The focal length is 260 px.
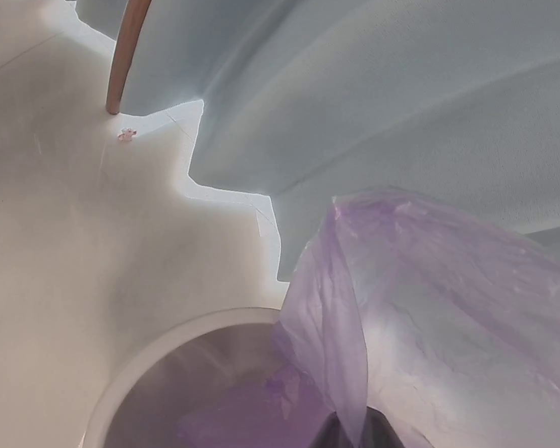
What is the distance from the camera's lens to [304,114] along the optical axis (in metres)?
0.26

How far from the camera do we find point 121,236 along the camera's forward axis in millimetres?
357

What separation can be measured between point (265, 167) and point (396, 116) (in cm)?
19.0

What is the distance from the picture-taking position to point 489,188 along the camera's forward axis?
0.18 m

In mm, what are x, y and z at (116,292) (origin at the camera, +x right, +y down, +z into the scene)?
(-224, 81, 330)

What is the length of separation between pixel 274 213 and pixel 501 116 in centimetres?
37.4

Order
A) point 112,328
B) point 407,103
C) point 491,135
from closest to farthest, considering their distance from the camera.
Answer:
1. point 491,135
2. point 407,103
3. point 112,328

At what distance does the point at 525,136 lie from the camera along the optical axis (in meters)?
0.15

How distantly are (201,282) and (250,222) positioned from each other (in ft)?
0.46

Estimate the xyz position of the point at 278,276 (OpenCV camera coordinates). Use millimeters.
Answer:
(-4, 90, 451)

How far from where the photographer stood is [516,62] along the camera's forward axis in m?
0.15

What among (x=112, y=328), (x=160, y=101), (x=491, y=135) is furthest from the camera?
(x=160, y=101)

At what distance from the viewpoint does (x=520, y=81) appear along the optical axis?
5.84 inches

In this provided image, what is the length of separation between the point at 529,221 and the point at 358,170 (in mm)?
203

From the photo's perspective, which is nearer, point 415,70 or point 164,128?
point 415,70

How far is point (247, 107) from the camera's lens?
0.28m

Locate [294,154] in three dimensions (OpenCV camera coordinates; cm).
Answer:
(1.6, -8.9, 34.1)

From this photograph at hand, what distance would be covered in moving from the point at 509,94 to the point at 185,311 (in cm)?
45.9

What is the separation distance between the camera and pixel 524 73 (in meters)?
0.14

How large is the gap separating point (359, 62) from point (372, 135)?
0.11 meters

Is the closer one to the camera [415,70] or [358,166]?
[415,70]

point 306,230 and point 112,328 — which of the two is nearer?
point 112,328

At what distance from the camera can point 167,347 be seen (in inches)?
5.40
